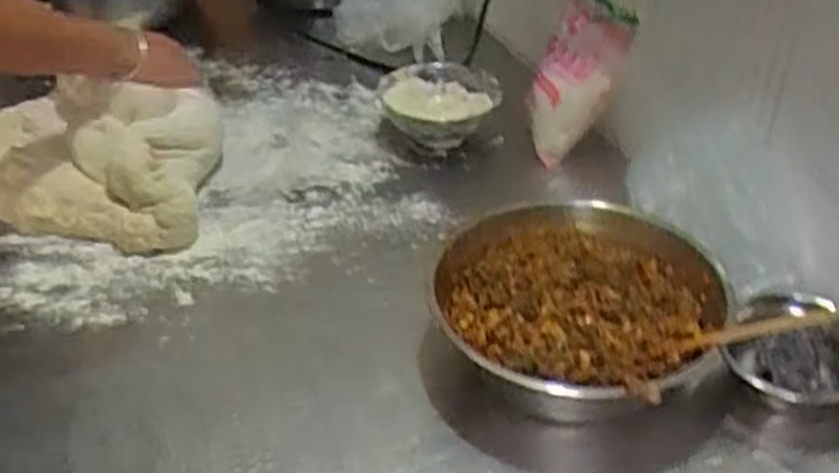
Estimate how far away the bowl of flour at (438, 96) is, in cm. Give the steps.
Edges: (377, 98), (502, 98)
Actual size ~ 15.2 cm
Size in the image = 502 - 377 = 125 px
Focal length ~ 880 px
Depth = focal length * actual size / size in the image = 880 * 15.2 / 125 = 107.0 cm
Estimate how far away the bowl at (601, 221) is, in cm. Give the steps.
Edges: (430, 308), (730, 308)
Actual size ~ 25.7 cm
Size in the image = 730 - 430 = 300 px
Depth = focal length * actual size / size in the image = 880 * 25.7 / 300 = 75.4 cm
